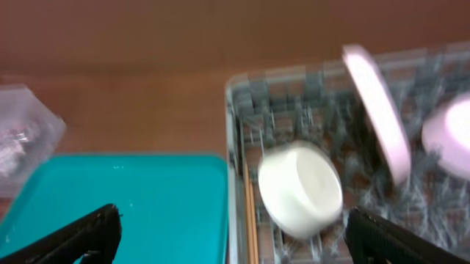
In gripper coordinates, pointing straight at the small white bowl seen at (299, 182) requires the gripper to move down.
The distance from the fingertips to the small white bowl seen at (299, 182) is 194 mm.
